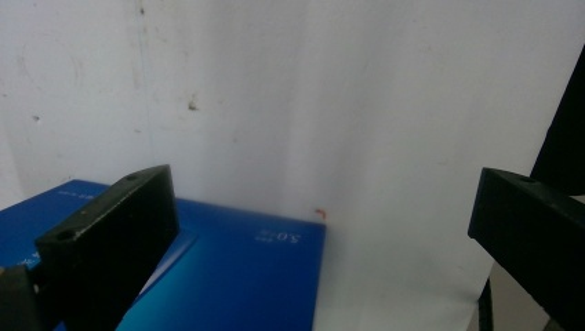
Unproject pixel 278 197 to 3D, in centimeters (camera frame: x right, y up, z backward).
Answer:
(-1.3, -2.7, -25.5)

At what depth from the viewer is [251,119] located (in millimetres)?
233

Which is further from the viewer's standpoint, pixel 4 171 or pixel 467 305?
pixel 4 171

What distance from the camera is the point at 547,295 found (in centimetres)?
6.7

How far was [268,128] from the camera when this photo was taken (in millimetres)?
234

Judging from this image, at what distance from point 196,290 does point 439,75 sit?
8.23 inches

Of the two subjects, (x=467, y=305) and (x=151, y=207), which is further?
(x=467, y=305)

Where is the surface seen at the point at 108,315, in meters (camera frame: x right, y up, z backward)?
(-0.041, -0.033, -0.065)

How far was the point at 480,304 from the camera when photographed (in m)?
0.261

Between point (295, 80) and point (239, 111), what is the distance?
0.164 feet

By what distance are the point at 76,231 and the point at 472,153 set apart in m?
0.234

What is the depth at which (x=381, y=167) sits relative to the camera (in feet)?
0.755

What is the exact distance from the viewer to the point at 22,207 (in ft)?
0.784

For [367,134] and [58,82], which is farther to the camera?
[58,82]

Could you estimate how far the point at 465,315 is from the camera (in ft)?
0.883

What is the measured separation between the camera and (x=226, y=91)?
229 millimetres

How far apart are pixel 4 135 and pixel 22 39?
0.100 m

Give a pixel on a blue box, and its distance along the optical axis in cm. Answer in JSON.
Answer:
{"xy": [228, 269], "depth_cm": 19.8}
